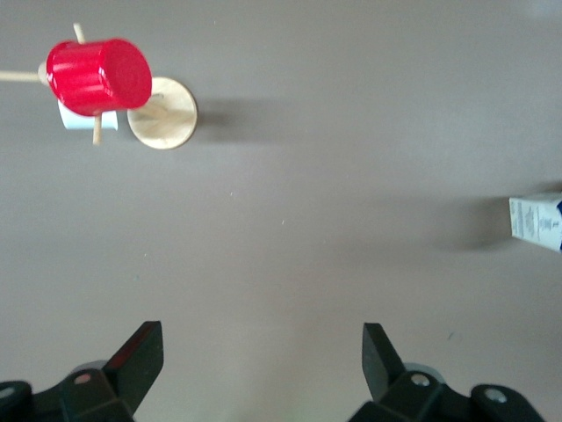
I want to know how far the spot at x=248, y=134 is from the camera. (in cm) Roughly 61.3 centimetres
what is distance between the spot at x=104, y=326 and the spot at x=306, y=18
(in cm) Roughly 69.8 centimetres
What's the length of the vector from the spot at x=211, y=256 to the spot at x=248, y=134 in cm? Roughly 23.9 centimetres
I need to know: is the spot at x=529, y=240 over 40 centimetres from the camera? Yes
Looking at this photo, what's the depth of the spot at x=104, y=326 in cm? Roughly 68.4 centimetres
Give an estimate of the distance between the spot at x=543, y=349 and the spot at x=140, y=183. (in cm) Roughly 83.7 centimetres
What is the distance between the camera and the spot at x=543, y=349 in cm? Roughly 65.6 centimetres
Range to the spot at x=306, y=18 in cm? Roughly 57.8 centimetres
